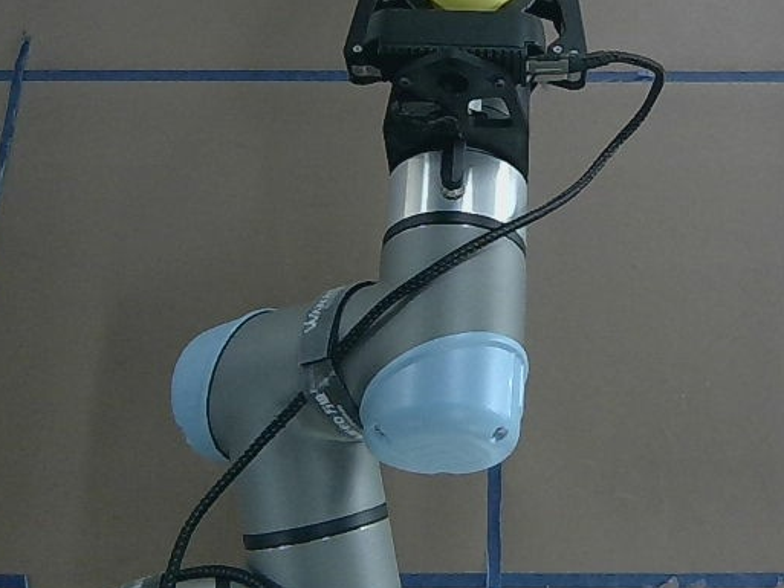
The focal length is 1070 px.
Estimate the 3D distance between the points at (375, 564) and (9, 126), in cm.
54.0
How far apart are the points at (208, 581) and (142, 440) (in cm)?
28.3
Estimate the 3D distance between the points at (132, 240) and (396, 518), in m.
0.30
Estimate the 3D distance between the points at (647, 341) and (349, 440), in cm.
33.1
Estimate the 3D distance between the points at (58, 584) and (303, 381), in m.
0.36
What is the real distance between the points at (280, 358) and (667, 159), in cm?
42.8
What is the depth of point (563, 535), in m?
0.77
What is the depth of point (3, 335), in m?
0.82
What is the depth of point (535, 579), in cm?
75.9
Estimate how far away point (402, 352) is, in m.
0.49
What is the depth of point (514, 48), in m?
0.51
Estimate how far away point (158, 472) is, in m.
0.78
